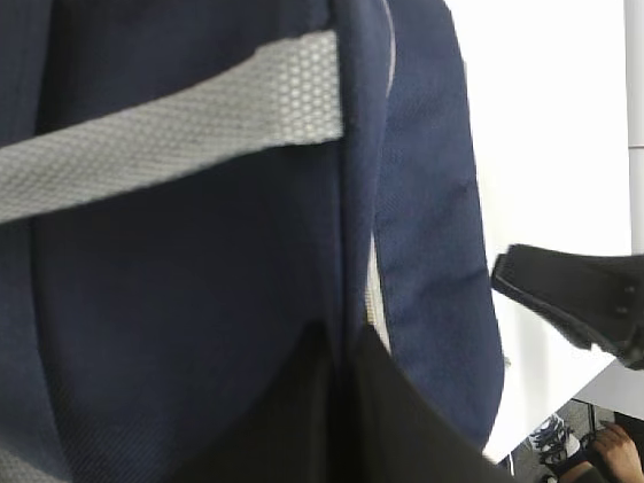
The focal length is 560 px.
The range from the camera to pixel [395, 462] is 2.7 inches.
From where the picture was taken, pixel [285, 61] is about 4.2 inches away.
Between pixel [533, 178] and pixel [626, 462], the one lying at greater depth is pixel [626, 462].
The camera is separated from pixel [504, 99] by 20.4 inches.
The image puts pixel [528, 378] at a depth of 23.0 inches.
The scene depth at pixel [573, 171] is 24.1 inches.
